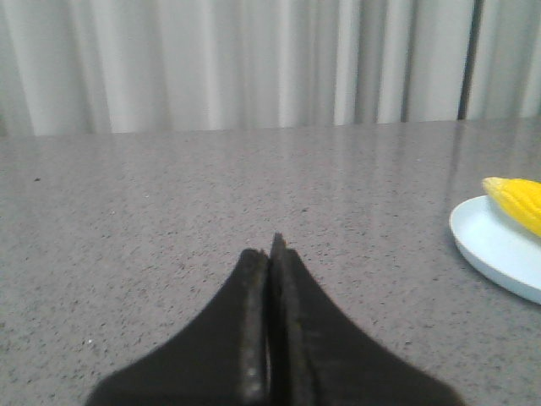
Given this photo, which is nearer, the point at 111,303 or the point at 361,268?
the point at 111,303

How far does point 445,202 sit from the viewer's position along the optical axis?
47.3 centimetres

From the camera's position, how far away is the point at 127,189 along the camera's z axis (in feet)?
1.69

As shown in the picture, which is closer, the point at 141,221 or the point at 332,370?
the point at 332,370

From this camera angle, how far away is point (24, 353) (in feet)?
0.91

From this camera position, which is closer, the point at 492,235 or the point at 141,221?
the point at 492,235

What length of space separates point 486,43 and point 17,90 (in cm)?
82.6

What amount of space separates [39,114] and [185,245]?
0.48 metres

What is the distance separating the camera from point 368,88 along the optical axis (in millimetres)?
785

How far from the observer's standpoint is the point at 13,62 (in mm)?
678

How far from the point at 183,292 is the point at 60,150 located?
1.438ft

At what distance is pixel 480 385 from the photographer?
25.0 centimetres

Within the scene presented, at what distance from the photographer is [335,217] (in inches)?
17.38

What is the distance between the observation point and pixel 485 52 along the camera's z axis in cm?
77.0

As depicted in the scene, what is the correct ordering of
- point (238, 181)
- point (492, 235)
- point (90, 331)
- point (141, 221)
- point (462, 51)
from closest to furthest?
point (90, 331)
point (492, 235)
point (141, 221)
point (238, 181)
point (462, 51)

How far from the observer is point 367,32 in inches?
29.28

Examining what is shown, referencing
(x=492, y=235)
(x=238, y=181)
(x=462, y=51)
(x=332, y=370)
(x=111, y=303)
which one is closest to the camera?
(x=332, y=370)

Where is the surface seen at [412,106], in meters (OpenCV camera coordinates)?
(0.278, -0.153, 0.816)

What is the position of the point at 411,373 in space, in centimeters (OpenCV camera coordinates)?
(2.1, 2.9, 6.4)

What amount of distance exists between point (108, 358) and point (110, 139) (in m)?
0.51

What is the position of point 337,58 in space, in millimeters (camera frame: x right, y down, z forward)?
(119, -225, 747)

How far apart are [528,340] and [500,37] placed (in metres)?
0.66

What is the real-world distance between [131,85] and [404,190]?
486mm
